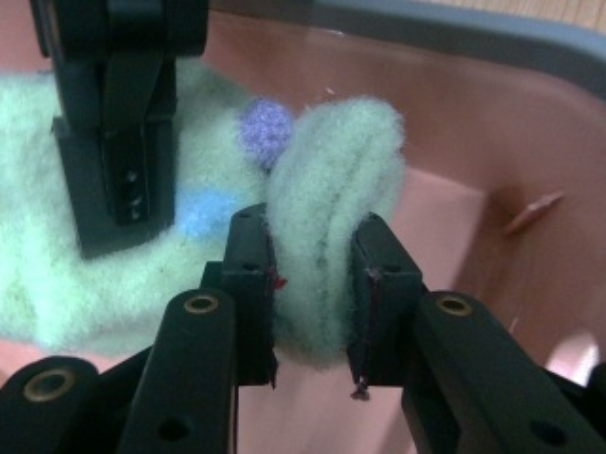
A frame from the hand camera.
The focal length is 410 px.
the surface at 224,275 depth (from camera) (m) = 0.07
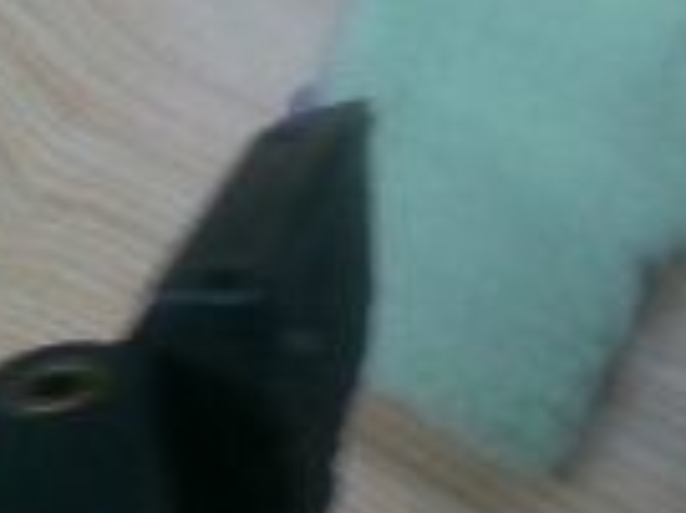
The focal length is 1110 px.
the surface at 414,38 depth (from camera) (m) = 0.19
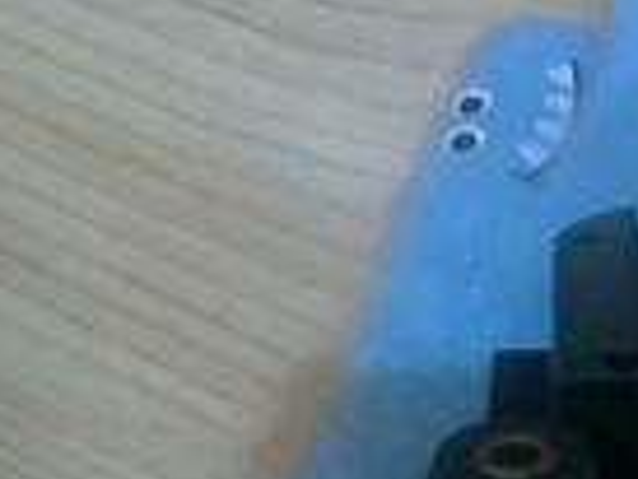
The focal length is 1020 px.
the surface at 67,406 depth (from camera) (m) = 0.15
